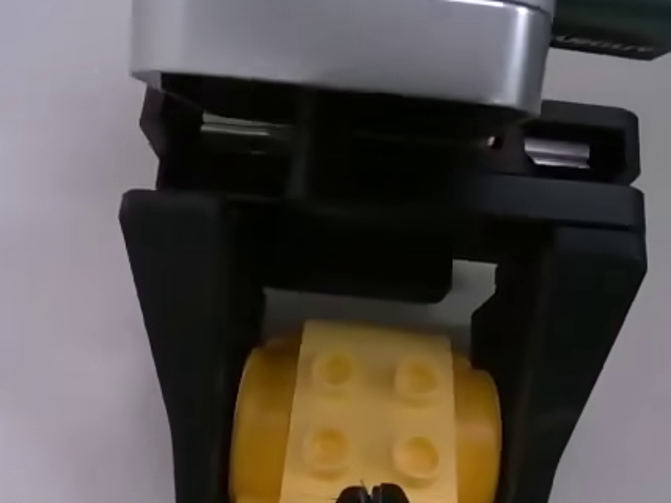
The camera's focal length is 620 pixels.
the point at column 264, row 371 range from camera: 11.7 cm
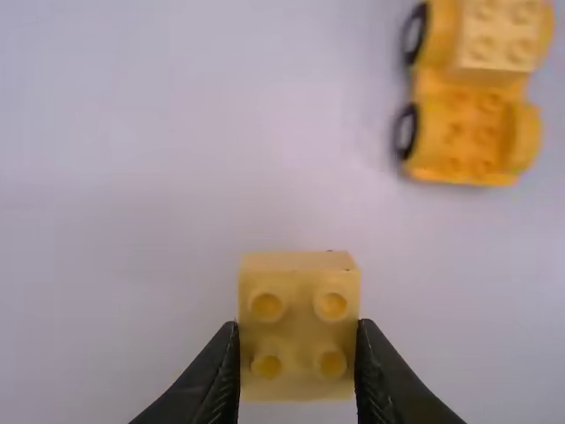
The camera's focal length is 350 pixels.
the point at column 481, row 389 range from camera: 18.9 cm
